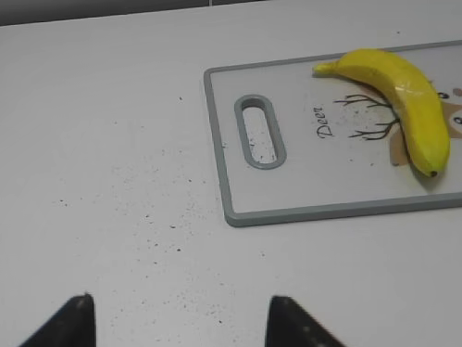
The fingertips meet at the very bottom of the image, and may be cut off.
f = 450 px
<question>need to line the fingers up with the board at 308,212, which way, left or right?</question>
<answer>right</answer>
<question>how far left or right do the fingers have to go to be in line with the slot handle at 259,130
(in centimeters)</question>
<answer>right 8.6</answer>
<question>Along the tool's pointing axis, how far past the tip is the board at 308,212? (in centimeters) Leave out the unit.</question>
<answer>26.8</answer>
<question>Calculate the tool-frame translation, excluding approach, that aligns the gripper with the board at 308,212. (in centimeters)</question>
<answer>right 11.5 and down 6.8</answer>
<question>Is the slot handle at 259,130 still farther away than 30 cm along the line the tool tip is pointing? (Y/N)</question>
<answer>Y</answer>
